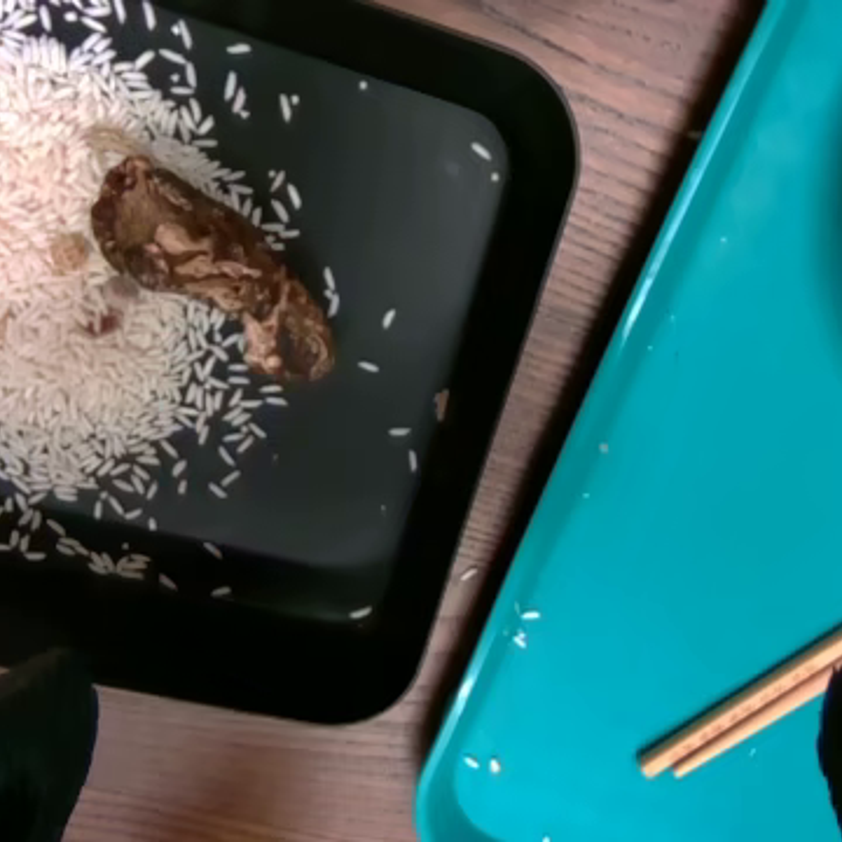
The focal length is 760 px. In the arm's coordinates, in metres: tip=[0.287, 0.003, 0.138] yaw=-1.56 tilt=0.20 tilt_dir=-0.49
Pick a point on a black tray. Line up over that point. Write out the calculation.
Black tray: pixel (335, 529)
Where the gripper would land: (412, 405)
Offset right in the picture ~ -0.024 m
Offset up in the picture ~ -0.041 m
Picture right, in the arm's axes = (cos(yaw), sin(yaw)) = (cos(-1.56), sin(-1.56)) = (0.011, -1.000)
Picture up, in the arm's axes = (-sin(yaw), cos(yaw)) = (1.000, 0.011)
Move = offset right * picture right + offset up * picture up = -0.024 * (0.011, -1.000) + (-0.041) * (1.000, 0.011) = (-0.041, 0.024) m
Goal = tip + move = (0.287, 0.003) + (-0.041, 0.024) = (0.246, 0.027) m
Distance to move = sqrt((-0.041)**2 + 0.024**2) = 0.048 m
Lined up to begin with (within 0.02 m)? 0.048 >= 0.02, so no
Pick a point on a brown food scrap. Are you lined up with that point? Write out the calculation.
Brown food scrap: pixel (174, 237)
Where the gripper would land: (412, 405)
Offset right in the picture ~ -0.059 m
Offset up in the picture ~ 0.051 m
Picture right, in the arm's axes = (cos(yaw), sin(yaw)) = (cos(-1.56), sin(-1.56)) = (0.011, -1.000)
Picture up, in the arm's axes = (-sin(yaw), cos(yaw)) = (1.000, 0.011)
Move = offset right * picture right + offset up * picture up = -0.059 * (0.011, -1.000) + 0.051 * (1.000, 0.011) = (0.050, 0.060) m
Goal = tip + move = (0.287, 0.003) + (0.050, 0.060) = (0.337, 0.063) m
Distance to move = sqrt(0.050**2 + 0.060**2) = 0.078 m
Lined up (within 0.02 m)? 0.078 >= 0.02, so no
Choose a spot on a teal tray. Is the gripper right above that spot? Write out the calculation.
Teal tray: pixel (763, 489)
Where the gripper would land: (412, 405)
Offset right in the picture ~ 0.117 m
Offset up in the picture ~ -0.031 m
Picture right, in the arm's axes = (cos(yaw), sin(yaw)) = (cos(-1.56), sin(-1.56)) = (0.011, -1.000)
Picture up, in the arm's axes = (-sin(yaw), cos(yaw)) = (1.000, 0.011)
Move = offset right * picture right + offset up * picture up = 0.117 * (0.011, -1.000) + (-0.031) * (1.000, 0.011) = (-0.030, -0.117) m
Goal = tip + move = (0.287, 0.003) + (-0.030, -0.117) = (0.257, -0.114) m
Distance to move = sqrt((-0.030)**2 + (-0.117)**2) = 0.121 m
Lined up (within 0.02 m)? 0.121 >= 0.02, so no
